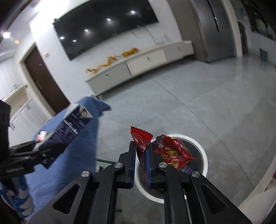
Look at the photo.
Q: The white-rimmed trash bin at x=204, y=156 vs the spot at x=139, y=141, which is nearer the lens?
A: The spot at x=139, y=141 is closest.
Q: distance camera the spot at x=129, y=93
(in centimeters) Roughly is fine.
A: About 140 cm.
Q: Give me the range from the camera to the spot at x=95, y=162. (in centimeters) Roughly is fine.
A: I'd estimate 30 cm.
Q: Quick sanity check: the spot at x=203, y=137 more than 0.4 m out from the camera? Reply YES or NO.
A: YES
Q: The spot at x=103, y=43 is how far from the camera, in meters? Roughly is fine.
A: It's 1.29 m away.
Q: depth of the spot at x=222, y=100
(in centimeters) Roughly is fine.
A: I'd say 71 cm.
